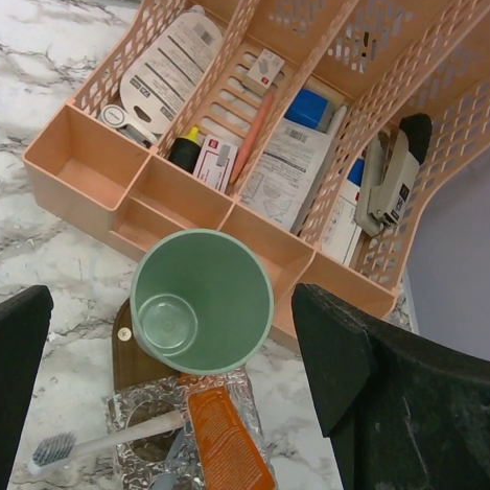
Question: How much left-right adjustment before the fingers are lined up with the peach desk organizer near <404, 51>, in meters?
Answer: right: 0.234 m

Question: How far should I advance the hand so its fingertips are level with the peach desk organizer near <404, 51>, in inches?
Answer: ~13.1 in

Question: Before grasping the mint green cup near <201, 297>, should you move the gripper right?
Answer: yes

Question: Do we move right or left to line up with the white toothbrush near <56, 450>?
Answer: left

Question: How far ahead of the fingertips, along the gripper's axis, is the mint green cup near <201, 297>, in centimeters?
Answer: ~10.1 cm

